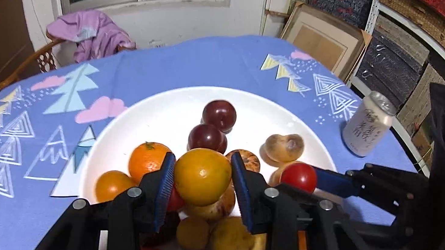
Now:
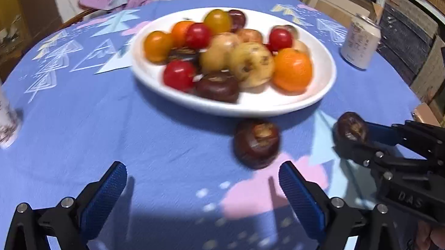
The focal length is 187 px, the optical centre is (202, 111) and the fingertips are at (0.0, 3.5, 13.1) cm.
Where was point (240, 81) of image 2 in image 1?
out of view
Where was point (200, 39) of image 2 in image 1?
[174, 201]
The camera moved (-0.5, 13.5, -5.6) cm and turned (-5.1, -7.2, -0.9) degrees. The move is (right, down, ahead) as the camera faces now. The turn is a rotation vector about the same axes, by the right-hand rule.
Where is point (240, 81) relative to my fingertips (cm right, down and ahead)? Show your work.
In image 1: out of view, so can't triangulate
Estimated depth ≈ 17.4 cm
Right of the camera = (x - centre x) · depth / focal length = (240 - 202) · 17.4 / 187 = 3.5 cm
Down from the camera = (y - centre y) · depth / focal length = (81 - 111) · 17.4 / 187 = -2.8 cm
From the fingertips = (right, down, depth) - fingertips = (3.5, -2.8, 17.4) - (0.0, 3.5, 13.1) = (3.5, -6.3, 4.3) cm
Is that point where the fingertips would close? no
